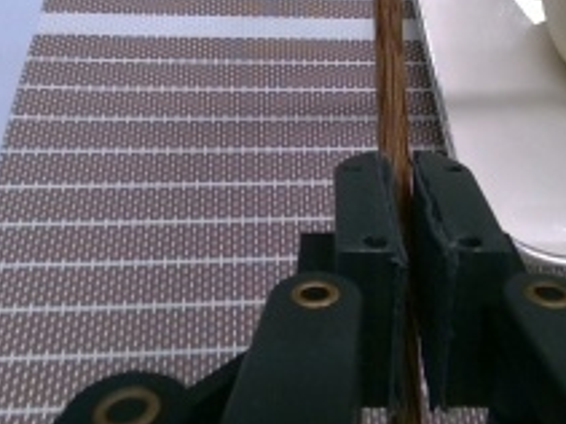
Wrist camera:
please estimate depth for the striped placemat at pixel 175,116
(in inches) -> 8 inches.
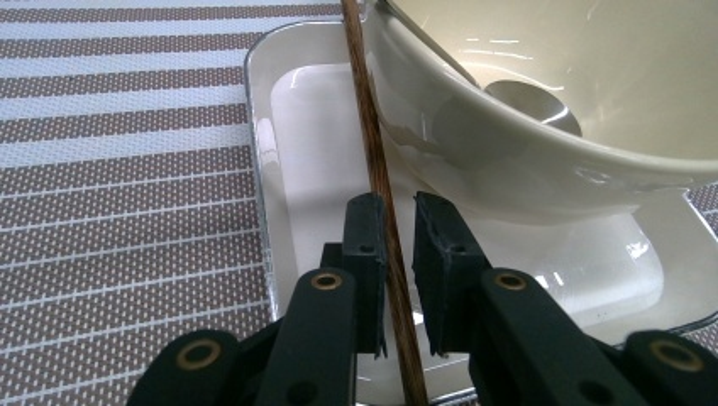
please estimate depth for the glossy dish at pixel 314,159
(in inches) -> 6 inches.
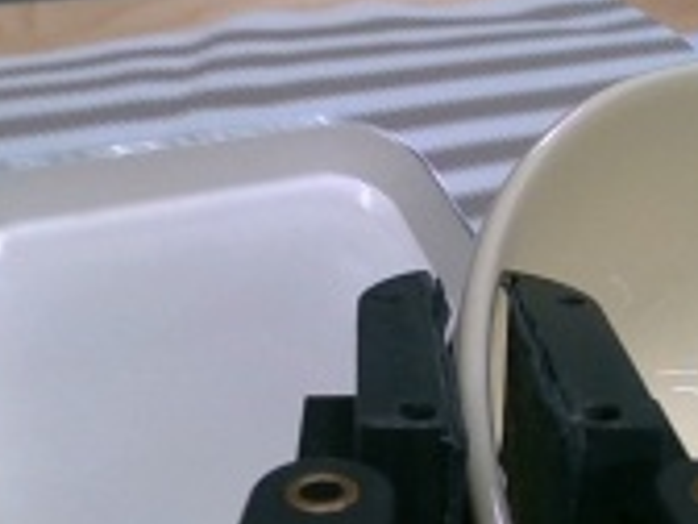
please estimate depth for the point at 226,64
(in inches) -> 13 inches.
